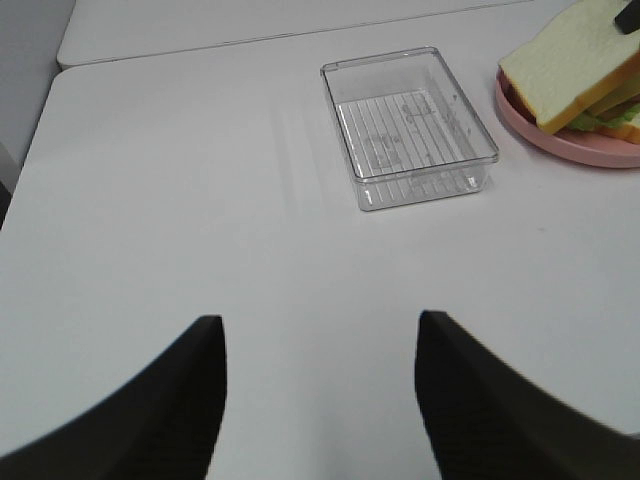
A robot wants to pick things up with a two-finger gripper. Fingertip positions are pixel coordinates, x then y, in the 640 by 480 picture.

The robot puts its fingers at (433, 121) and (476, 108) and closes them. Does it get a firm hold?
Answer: Yes

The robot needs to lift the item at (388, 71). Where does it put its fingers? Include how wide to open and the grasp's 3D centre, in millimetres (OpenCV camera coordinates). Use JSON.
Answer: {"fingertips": [[436, 126], [484, 121]], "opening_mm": 50, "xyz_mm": [148, -98, 515]}

